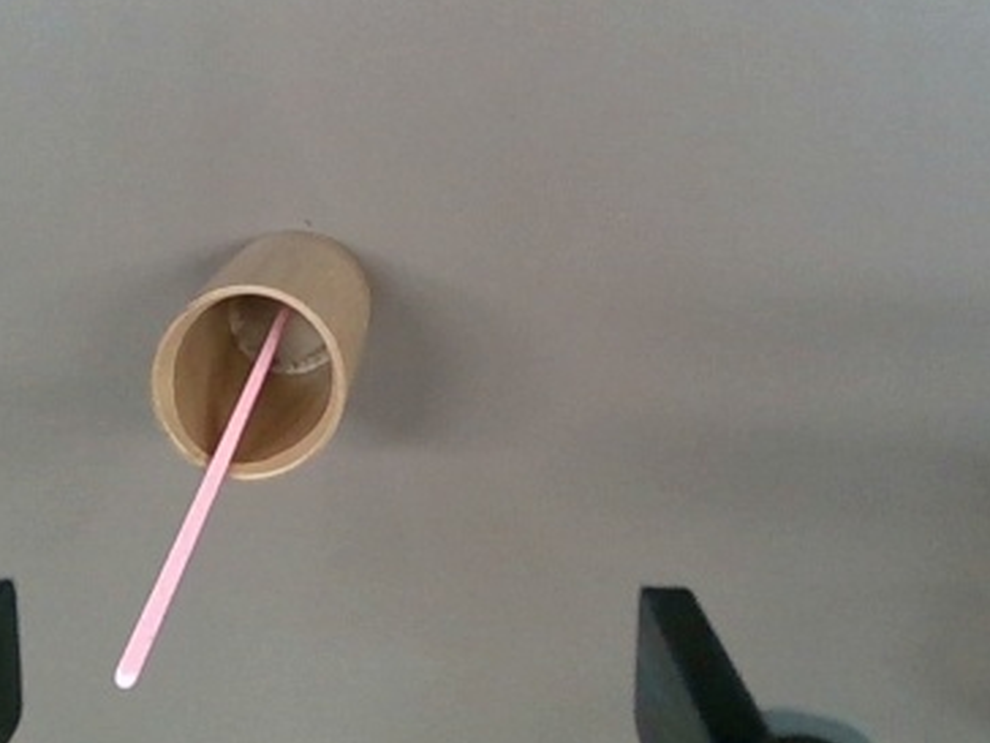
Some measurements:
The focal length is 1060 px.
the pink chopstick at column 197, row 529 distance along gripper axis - 220 millimeters
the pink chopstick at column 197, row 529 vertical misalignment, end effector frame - Down by 78 millimeters
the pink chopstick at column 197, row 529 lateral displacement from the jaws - Left by 66 millimeters
